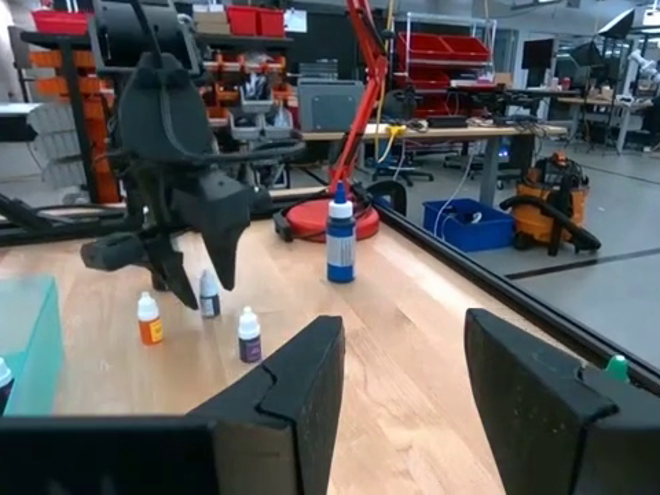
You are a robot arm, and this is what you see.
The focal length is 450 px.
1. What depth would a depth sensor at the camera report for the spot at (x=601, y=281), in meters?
Roughly 2.49 meters from the viewpoint.
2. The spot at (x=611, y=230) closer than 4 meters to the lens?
yes
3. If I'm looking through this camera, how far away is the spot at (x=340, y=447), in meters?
It's about 0.30 meters away.
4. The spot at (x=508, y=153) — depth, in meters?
The depth is 3.31 meters.
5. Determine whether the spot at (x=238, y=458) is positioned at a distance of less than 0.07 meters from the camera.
yes
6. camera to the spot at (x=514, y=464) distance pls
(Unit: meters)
The depth is 0.08 meters.
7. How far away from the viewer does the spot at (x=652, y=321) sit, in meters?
2.10 meters, roughly.
